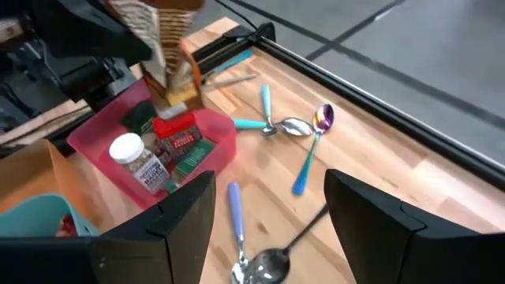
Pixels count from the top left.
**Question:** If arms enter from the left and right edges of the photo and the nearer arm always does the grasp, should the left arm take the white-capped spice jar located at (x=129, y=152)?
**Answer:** yes

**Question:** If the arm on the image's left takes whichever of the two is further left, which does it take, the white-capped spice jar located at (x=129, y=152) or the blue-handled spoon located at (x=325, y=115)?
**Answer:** the white-capped spice jar

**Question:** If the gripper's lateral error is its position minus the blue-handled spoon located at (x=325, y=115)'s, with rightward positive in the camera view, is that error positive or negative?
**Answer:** negative

